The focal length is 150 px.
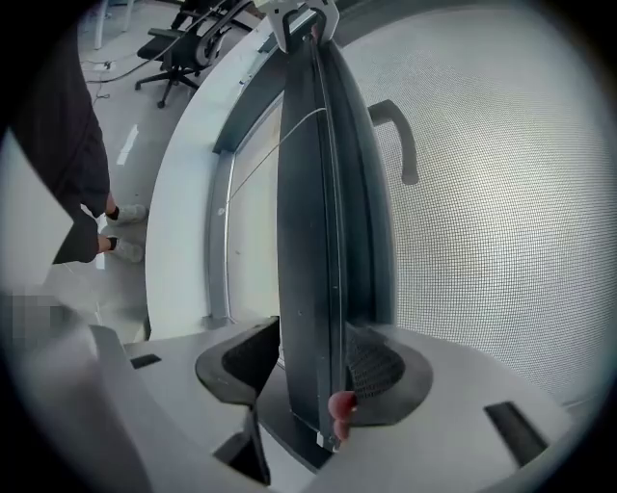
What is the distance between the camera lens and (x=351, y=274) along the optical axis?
11.2cm

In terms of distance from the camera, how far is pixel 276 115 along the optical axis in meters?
0.452

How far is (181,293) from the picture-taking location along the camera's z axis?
0.518 metres

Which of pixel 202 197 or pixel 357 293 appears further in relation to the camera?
pixel 202 197

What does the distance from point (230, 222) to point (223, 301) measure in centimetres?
37.6

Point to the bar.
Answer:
[318, 192]

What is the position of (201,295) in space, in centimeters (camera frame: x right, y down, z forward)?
(-51.7, 22.5, 57.3)

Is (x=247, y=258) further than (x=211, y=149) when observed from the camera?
No

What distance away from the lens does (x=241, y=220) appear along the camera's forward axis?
554mm

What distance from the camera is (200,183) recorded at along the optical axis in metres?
0.598

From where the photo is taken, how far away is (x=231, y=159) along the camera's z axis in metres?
0.668

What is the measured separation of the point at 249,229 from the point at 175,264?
40.8 cm

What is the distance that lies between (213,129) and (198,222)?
0.587 metres

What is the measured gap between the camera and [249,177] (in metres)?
0.539

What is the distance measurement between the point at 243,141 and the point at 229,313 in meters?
0.858

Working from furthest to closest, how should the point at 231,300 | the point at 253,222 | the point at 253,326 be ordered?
the point at 231,300, the point at 253,222, the point at 253,326

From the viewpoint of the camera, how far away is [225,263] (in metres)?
0.629

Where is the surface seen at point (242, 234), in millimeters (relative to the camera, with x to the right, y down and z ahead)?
(-269, -51, 541)
